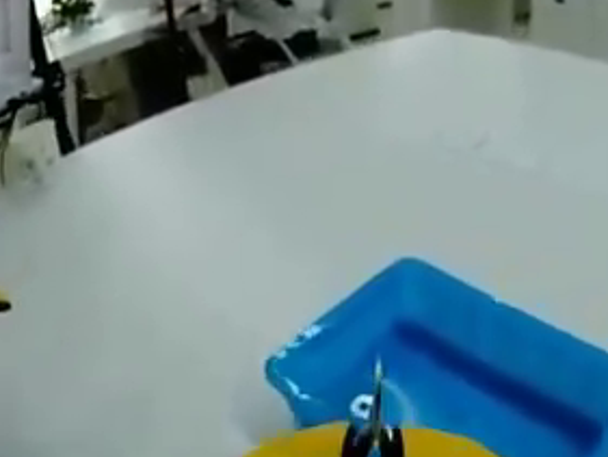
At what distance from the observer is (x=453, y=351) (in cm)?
27.3

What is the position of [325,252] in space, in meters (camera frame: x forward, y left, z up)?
(0.386, -0.018, -0.020)

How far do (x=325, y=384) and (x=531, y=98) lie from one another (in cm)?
57.4

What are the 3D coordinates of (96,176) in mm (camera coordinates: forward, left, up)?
(574, 283, 66)

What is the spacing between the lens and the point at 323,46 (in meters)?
2.159

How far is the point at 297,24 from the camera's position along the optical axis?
7.067ft

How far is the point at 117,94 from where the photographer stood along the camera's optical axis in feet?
8.920

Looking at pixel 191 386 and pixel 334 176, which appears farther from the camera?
pixel 334 176

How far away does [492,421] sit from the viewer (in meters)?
0.231

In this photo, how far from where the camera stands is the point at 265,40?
217.7 centimetres

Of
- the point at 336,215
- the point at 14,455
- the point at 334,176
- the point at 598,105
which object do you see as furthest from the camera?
the point at 598,105

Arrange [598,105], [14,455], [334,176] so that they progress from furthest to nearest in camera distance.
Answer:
[598,105]
[334,176]
[14,455]

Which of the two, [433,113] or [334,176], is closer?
[334,176]

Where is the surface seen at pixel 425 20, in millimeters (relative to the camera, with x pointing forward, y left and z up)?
(2984, -843, 1501)

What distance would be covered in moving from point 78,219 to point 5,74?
0.417 meters

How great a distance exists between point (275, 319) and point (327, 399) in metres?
0.085

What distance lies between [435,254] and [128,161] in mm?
441

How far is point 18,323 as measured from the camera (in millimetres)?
353

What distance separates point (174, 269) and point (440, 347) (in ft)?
0.767

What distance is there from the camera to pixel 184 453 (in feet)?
0.807

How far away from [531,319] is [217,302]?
0.229 m

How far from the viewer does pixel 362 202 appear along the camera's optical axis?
442 millimetres

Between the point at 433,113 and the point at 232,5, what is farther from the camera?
the point at 232,5
